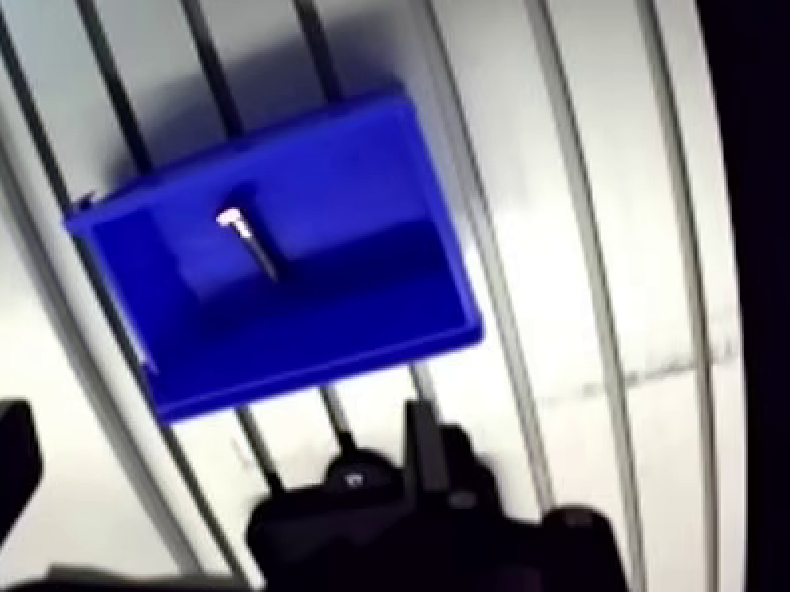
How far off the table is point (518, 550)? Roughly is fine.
10 inches.
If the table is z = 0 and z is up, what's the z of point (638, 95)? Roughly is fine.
0 inches.
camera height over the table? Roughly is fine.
14 inches.
